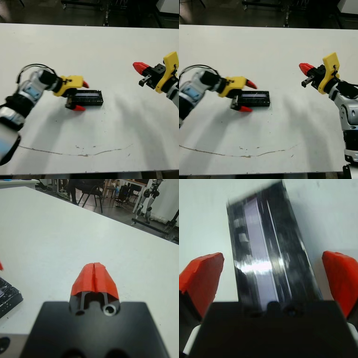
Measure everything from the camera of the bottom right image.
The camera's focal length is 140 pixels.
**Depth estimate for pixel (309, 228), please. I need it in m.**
About 0.130 metres

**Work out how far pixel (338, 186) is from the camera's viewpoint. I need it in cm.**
About 13.0 centimetres

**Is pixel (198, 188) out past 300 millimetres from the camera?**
No

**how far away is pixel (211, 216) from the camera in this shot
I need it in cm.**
About 16.5 centimetres

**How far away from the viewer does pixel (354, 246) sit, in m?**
About 0.116 metres

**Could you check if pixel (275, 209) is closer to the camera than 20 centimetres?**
Yes

